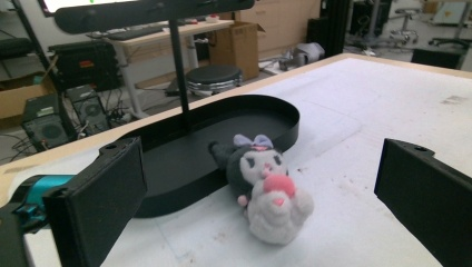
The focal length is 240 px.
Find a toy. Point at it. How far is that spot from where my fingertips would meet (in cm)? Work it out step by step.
Where the fingertips would meet: pixel (256, 149), depth ≈ 11.4 cm
Toy: pixel (266, 187), depth ≈ 20.5 cm
Ahead = object depth - fingertip depth = 20.5 - 11.4 = 9.1 cm
Right of the fingertips ≈ 1.6 cm
Down from the fingertips ≈ 3.8 cm
Straight-line distance = √(ahead² + right² + down²) = √(9.1² + 1.6² + 3.8²) = 10.0 cm
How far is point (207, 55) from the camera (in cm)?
247.5
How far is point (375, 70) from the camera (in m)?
0.59
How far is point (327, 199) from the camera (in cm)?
25.5
